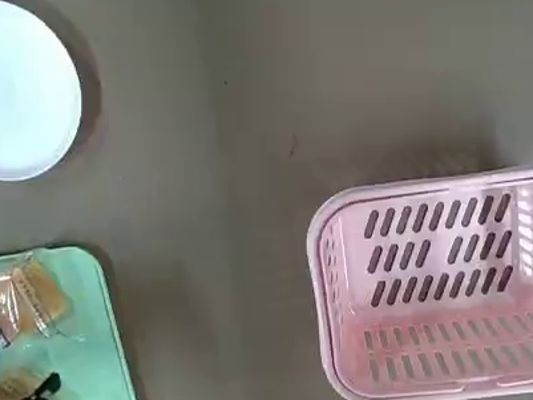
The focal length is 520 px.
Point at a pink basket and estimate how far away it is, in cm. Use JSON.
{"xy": [481, 286], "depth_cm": 58.9}
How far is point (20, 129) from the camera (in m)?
0.57
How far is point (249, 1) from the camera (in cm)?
52.6
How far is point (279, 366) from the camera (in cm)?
62.8
